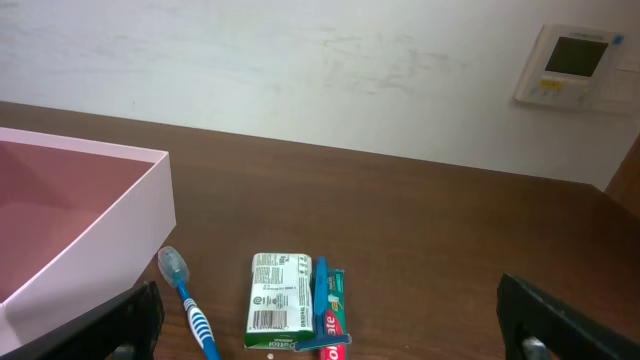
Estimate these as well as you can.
To bring the toothpaste tube seen at (x=334, y=323) into the middle of the view after focusing on the blue toothbrush seen at (x=172, y=264), should I tell the operator to pan left or right?
Right.
If the toothpaste tube seen at (x=334, y=323) were moved slightly leftward in the frame, would it get farther from the blue toothbrush seen at (x=172, y=264) in the image?
No.
